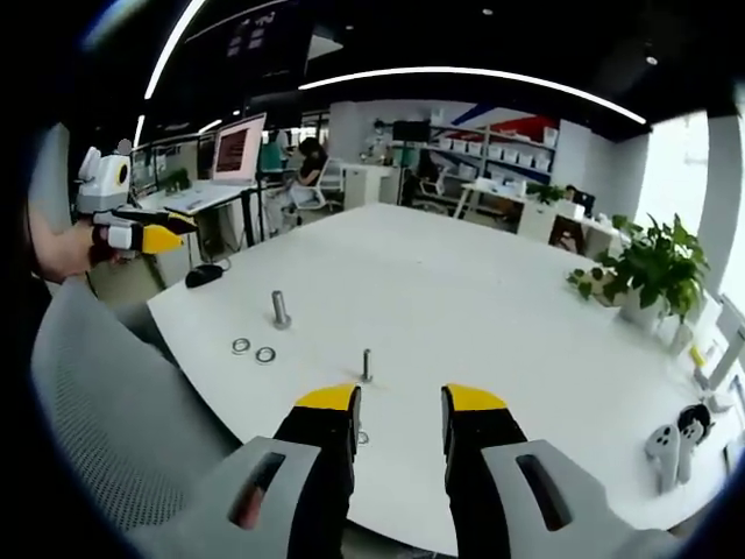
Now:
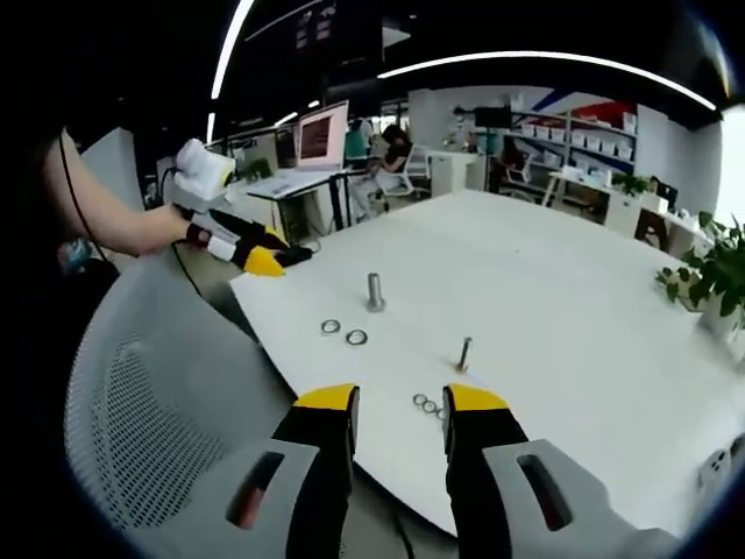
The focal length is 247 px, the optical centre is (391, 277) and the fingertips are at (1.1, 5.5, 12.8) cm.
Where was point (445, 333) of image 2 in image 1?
[349, 345]
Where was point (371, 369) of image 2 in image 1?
[281, 386]
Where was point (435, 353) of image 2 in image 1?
[340, 366]
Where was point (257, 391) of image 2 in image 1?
[181, 416]
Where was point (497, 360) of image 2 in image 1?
[402, 368]
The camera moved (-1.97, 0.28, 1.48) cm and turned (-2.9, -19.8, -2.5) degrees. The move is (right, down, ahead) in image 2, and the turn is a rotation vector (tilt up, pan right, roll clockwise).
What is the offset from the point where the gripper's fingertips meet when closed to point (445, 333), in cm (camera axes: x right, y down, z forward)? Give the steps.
Match in image 1: (349, 345)
Lens distortion: too large to triangulate
Depth by eye: about 36.6 cm
Right of the camera: about 8.2 cm
Down from the camera: about 8.6 cm
Offset = (right, down, depth) - fingertips = (8.2, 8.6, 36.6) - (1.1, 5.5, 12.8) = (7.1, 3.1, 23.8) cm
Would closing now pinch that exact spot? no
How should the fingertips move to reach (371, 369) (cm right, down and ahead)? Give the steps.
Match in image 1: (281, 386)
Lens distortion: too large to triangulate
Depth by eye: about 31.5 cm
Right of the camera: about -2.7 cm
Down from the camera: about 12.4 cm
Offset = (right, down, depth) - fingertips = (-2.7, 12.4, 31.5) - (1.1, 5.5, 12.8) = (-3.8, 6.9, 18.7) cm
Would closing now pinch that exact spot? no
